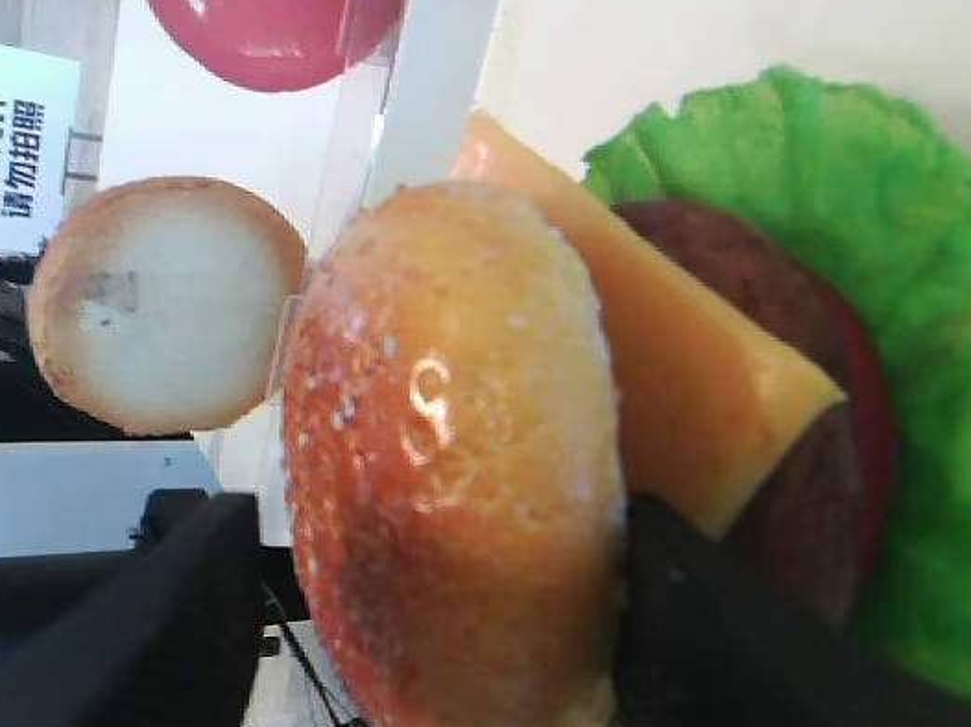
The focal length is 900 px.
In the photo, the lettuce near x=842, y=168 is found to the right of the gripper.
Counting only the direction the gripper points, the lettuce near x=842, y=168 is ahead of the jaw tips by 3.5 centimetres.
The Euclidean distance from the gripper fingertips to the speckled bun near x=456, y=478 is 2.6 centimetres.
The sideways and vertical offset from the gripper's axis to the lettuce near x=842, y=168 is 6.3 centimetres right and 4.5 centimetres up.
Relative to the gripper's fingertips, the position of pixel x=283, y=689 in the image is lower.
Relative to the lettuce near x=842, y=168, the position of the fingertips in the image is lower.
